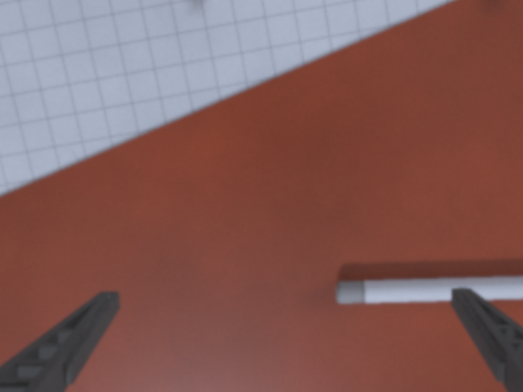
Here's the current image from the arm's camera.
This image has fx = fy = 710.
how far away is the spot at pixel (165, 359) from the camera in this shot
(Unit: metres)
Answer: 0.258 metres
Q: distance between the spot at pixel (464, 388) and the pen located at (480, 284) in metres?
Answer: 0.042 metres
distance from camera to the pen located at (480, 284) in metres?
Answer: 0.240 metres
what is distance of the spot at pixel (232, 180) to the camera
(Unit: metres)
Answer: 0.243 metres
